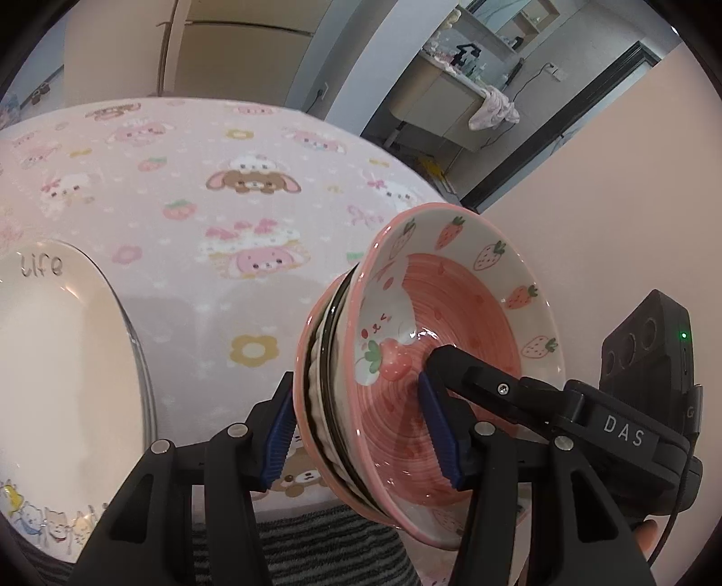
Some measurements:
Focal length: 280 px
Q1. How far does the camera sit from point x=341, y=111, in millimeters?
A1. It's roughly 1138 millimeters from the lens.

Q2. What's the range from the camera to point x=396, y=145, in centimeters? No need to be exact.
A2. Maybe 186 centimeters.

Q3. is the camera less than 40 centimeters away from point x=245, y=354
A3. Yes

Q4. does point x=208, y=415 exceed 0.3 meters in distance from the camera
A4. No

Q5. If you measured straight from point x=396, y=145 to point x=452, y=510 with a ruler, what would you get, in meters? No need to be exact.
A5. approx 2.22 meters

